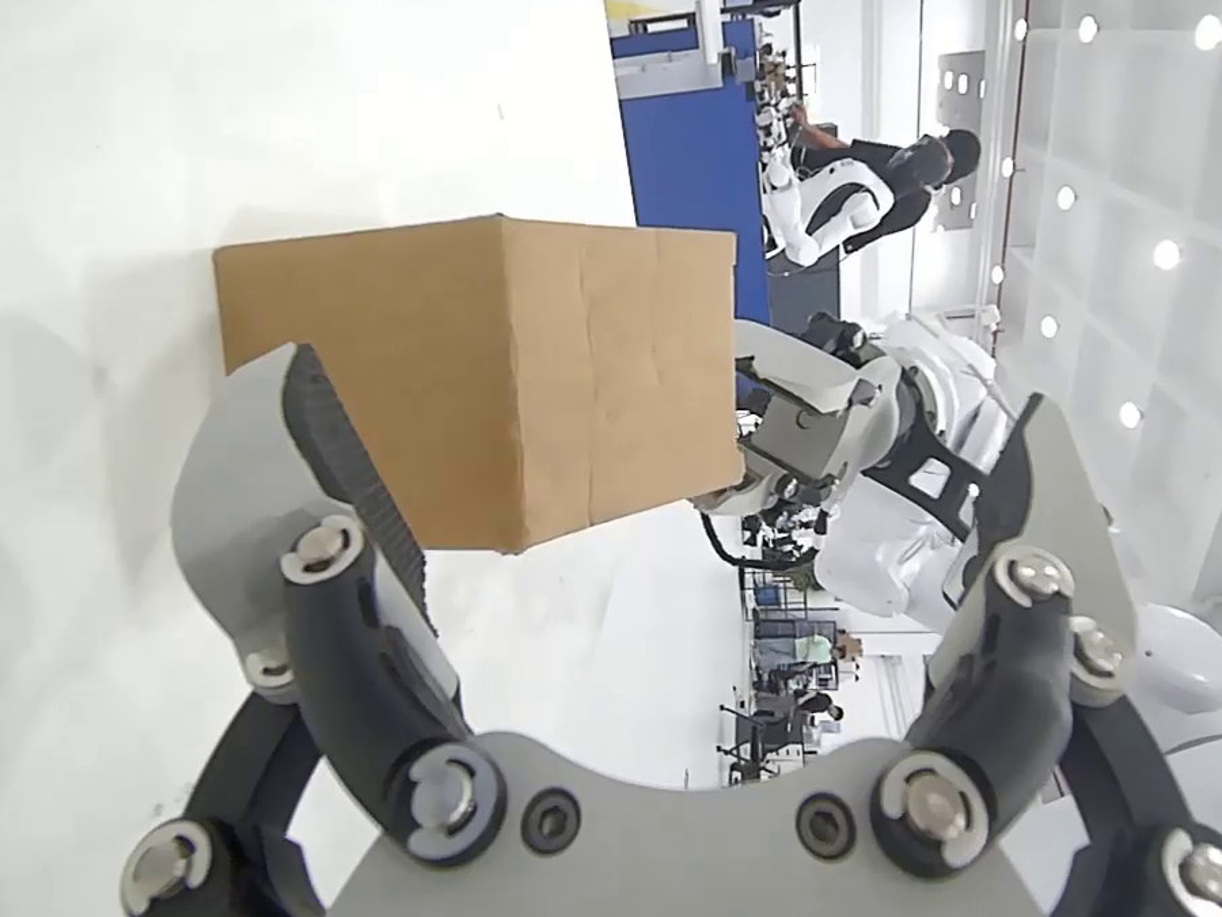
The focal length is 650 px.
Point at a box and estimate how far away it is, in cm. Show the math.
Location: (532, 382)
Edges: (473, 220), (485, 548)
Apparent size = √((485 − 473)² + (548 − 220)²) = 328 px
Actual size ≈ 8.3 cm
Depth = focal length × actual size ÷ apparent size = 650 × 8.3 ÷ 328 = 16.4 cm
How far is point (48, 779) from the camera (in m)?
0.12
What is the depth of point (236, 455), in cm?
8.1
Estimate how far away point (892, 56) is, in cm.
713.2
